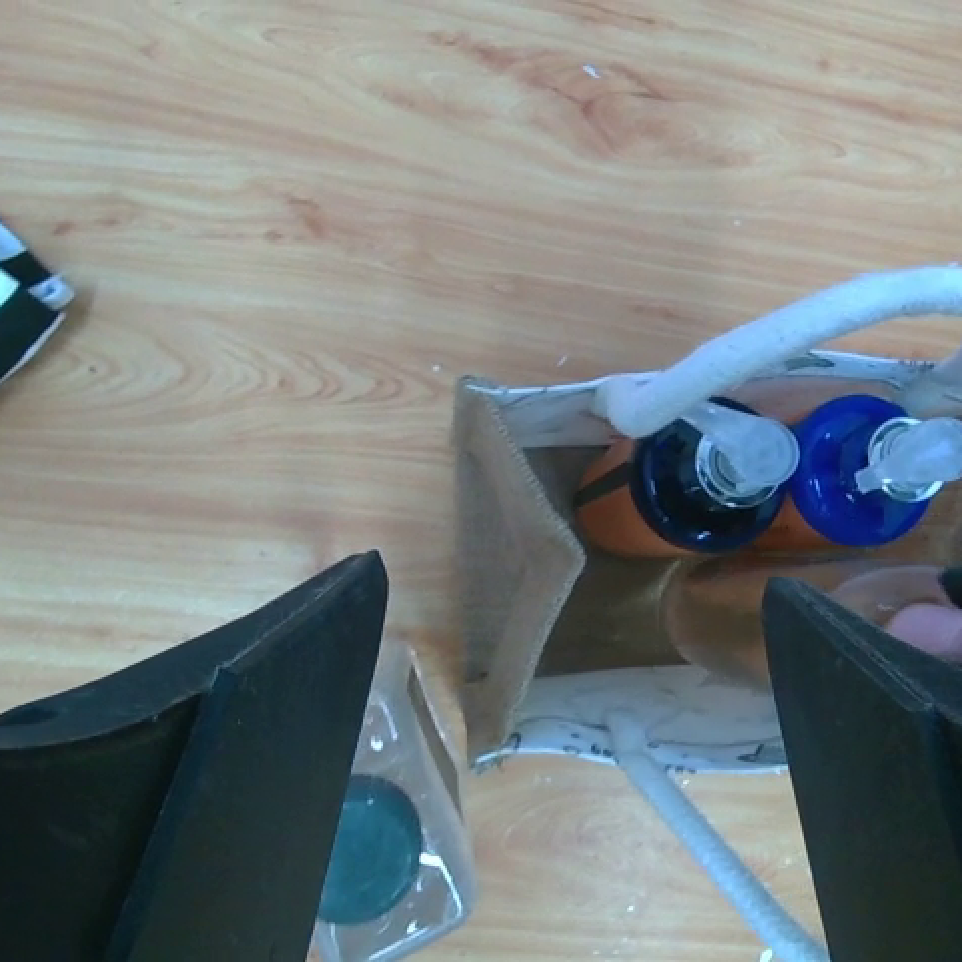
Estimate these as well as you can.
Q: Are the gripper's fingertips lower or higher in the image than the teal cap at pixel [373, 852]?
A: higher
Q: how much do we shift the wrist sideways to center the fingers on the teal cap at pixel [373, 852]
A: left by 2.0 in
